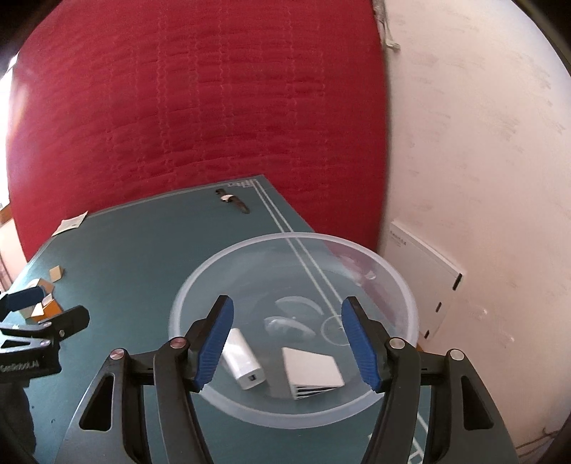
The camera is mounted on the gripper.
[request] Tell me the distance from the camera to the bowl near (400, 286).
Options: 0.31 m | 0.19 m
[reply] 0.19 m
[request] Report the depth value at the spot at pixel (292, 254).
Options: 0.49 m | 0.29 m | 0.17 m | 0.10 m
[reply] 0.29 m
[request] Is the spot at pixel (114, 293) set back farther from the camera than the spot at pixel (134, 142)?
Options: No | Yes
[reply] No
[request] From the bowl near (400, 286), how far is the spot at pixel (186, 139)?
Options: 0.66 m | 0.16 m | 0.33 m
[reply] 0.66 m
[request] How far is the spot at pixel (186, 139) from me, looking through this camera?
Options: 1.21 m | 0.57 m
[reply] 0.57 m
